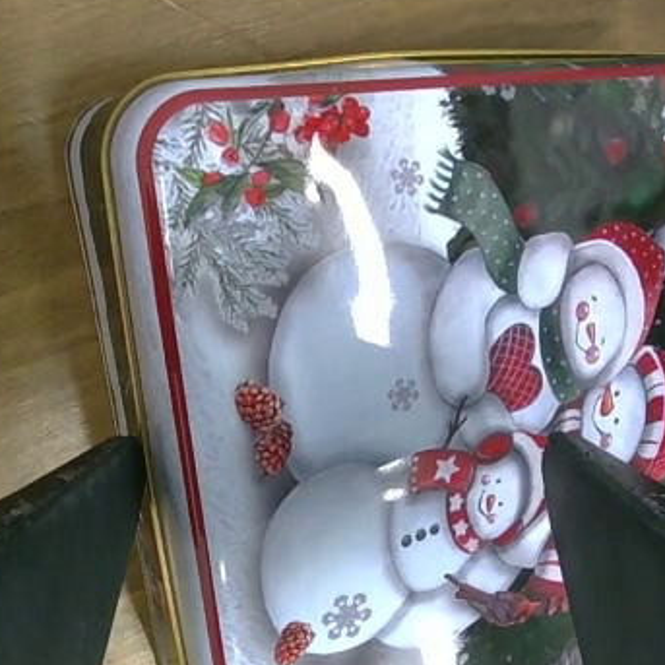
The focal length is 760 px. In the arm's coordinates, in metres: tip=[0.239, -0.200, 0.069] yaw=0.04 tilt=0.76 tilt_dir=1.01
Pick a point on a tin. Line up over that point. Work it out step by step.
Tin: at (375, 272)
Spot straight below the gripper: (336, 451)
Error right in the image: about 0.009 m
Error up in the image: about 0.036 m
Image right, in the arm's axes = (cos(yaw), sin(yaw)) = (cos(0.04), sin(0.04)) = (0.999, 0.040)
Image up, in the arm's axes = (-sin(yaw), cos(yaw)) = (-0.040, 0.999)
Move = error right * image right + error up * image up = 0.009 * (0.999, 0.040) + 0.036 * (-0.040, 0.999) = (0.008, 0.036) m
Goal = tip + move = (0.239, -0.200) + (0.008, 0.036) = (0.247, -0.164) m
Length of the move = sqrt(0.008^2 + 0.036^2) = 0.037 m
Already lined up (within 0.02 m)? 0.037 >= 0.02, so no
